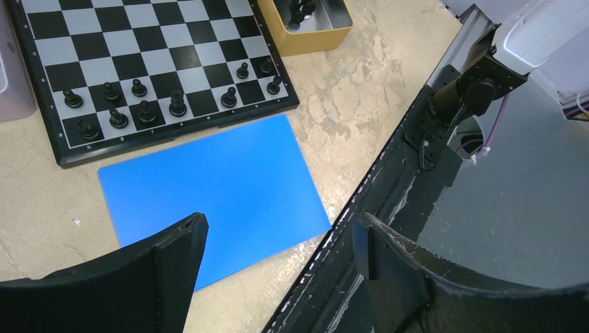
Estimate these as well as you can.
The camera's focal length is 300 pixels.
Q1. Compute the distance from the fingertips to the square chessboard at pixel column 98, row 44. Give it in m. A rough figure will do.
A1. 0.33 metres

Q2. In the approach direction, what's the distance between the fingertips and the glossy black pawn at pixel column 228, row 98? Give it in m. A rough figure will do.
A2. 0.23 metres

Q3. Sideways adjustment for the blue sheet at pixel column 234, row 176? Give it in m. A rough figure will do.
A3. 0.07 metres left

Q4. Tell me how much farther the gripper must advance to line up with the blue sheet at pixel column 234, row 176. Give it in m. A rough figure will do.
A4. 0.15 metres

Q5. For alignment with the glossy black pawn at pixel column 228, row 98, is a rightward move of the end effector required?
A5. no

